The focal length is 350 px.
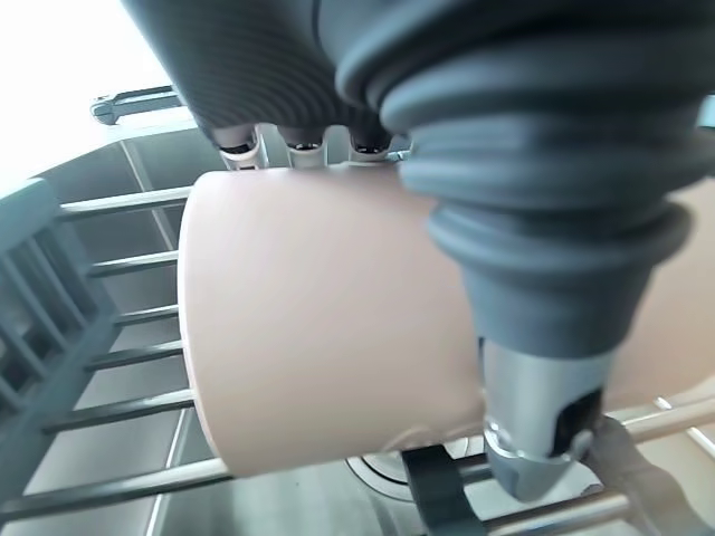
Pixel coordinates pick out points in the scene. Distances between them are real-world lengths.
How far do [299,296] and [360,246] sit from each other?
0.066ft

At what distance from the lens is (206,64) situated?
0.227 feet

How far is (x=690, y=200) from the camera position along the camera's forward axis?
0.09m

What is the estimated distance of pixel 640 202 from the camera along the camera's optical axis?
48 mm

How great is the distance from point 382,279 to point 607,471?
8.4cm

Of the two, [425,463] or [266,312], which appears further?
[425,463]

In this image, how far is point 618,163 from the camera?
0.147 ft

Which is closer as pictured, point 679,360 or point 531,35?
point 531,35

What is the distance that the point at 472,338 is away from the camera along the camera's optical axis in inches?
3.40

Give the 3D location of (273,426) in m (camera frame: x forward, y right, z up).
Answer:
(0.086, -0.023, -0.034)

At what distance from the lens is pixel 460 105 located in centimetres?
4.8

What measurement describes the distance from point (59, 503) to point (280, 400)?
0.08 metres

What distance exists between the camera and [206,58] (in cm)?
6.8

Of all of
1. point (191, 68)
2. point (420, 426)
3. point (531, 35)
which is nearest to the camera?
point (531, 35)

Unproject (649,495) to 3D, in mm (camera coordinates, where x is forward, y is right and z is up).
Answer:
(92, 76, -55)

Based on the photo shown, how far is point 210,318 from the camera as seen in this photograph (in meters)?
0.08

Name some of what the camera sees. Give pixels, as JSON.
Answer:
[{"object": "cup", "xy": [323, 323]}]

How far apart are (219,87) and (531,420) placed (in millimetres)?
94
